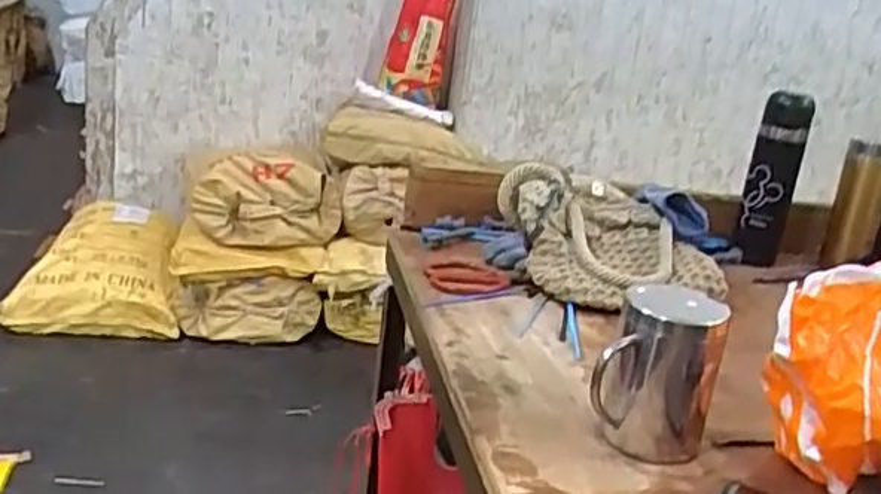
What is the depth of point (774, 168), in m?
1.139
